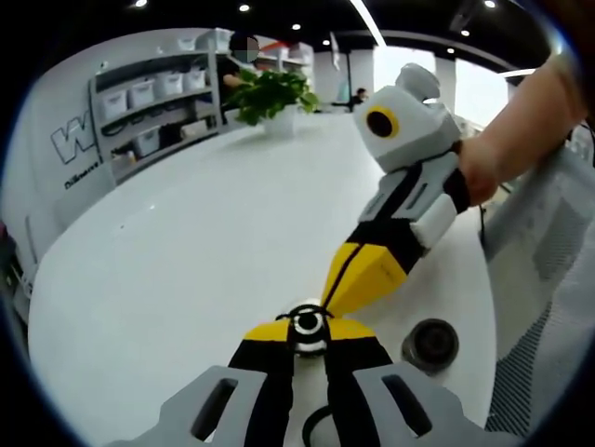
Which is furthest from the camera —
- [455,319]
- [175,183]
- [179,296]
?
[175,183]

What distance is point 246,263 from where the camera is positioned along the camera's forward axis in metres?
0.20

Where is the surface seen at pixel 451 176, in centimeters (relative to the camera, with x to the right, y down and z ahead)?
(8.9, -3.2, 9.3)

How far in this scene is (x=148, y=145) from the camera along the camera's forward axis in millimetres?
1467

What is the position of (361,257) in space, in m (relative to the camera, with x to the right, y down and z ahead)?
(0.033, 0.016, 0.109)

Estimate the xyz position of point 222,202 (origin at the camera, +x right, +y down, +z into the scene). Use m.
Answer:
(-0.136, -0.044, 0.308)

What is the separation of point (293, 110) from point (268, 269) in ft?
2.26

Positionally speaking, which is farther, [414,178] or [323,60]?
[323,60]

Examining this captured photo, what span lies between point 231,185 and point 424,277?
1.147 feet

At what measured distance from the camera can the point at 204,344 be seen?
125 millimetres

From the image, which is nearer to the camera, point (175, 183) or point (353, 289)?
point (353, 289)

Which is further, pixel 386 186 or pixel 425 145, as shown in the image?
pixel 386 186

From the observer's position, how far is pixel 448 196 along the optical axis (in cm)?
9.0

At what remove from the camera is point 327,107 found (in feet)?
5.91

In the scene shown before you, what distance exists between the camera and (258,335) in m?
0.09

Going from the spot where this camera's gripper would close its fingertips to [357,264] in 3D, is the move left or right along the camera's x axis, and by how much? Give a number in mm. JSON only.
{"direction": "right", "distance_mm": 27}

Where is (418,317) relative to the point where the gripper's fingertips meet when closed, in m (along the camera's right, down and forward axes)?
(0.089, 0.013, 0.014)

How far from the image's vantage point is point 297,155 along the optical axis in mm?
474

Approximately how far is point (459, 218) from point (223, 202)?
0.37 m

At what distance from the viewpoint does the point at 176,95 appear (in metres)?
1.35

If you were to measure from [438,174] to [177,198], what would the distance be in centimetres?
43.2

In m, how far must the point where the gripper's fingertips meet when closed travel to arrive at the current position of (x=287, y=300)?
0.05

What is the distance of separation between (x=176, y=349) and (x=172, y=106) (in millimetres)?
2801

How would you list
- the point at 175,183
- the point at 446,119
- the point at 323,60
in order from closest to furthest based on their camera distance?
the point at 446,119 → the point at 175,183 → the point at 323,60

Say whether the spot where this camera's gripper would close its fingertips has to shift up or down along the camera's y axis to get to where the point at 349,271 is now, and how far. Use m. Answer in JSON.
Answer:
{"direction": "up", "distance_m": 0.034}

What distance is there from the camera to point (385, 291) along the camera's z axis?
103 millimetres

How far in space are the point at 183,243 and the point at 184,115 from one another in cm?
272.6
